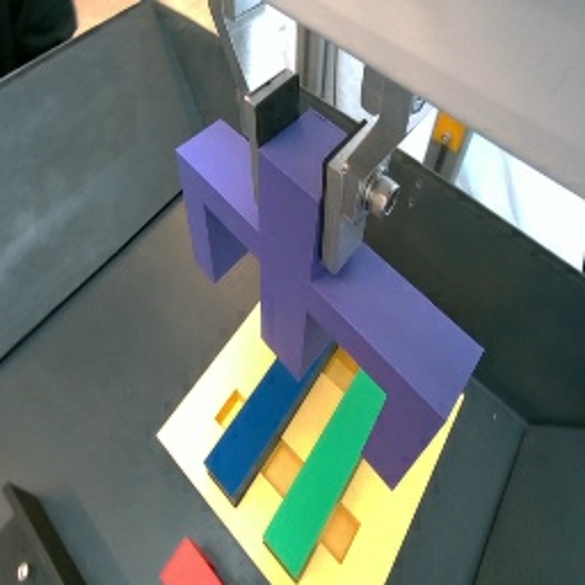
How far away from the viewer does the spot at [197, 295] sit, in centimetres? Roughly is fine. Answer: 49
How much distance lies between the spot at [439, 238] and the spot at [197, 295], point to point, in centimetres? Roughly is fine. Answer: 31
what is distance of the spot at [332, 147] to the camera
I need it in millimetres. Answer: 133
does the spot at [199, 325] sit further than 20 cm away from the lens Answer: Yes
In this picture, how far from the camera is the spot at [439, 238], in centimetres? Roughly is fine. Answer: 41
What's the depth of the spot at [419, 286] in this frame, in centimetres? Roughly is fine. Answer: 45
